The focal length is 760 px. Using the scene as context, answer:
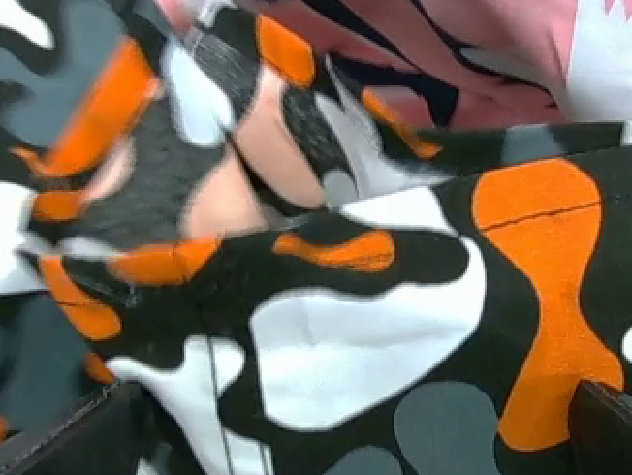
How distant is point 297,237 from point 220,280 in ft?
0.05

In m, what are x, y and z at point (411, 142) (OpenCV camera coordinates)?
(0.021, -0.020, 0.165)

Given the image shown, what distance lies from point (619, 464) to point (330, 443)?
0.164 feet

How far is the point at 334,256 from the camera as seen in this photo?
0.13 metres

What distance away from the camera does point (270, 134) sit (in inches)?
6.56

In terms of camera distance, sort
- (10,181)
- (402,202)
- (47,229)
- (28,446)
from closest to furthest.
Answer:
(28,446), (402,202), (47,229), (10,181)

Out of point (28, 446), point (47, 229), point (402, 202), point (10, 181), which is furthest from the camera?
point (10, 181)

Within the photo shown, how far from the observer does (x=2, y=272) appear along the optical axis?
17.1 cm

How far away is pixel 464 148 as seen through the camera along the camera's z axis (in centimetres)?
16.0

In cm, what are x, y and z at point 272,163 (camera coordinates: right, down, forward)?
(-0.9, -1.6, 16.6)

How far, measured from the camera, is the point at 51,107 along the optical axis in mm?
187

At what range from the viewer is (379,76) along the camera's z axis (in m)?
0.22

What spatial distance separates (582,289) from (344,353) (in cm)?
4.5

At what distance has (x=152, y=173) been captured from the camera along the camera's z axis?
162 millimetres

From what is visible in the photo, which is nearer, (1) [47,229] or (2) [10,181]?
(1) [47,229]

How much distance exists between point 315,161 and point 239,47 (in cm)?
3.1

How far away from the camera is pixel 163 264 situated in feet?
0.44

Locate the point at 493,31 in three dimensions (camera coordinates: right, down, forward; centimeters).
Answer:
(3.7, -4.3, 16.1)

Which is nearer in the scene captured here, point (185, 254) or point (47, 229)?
point (185, 254)

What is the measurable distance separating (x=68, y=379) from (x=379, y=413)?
0.08 meters

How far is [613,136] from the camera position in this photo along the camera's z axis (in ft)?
0.47

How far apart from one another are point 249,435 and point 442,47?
10.8 cm

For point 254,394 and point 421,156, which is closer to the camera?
point 254,394
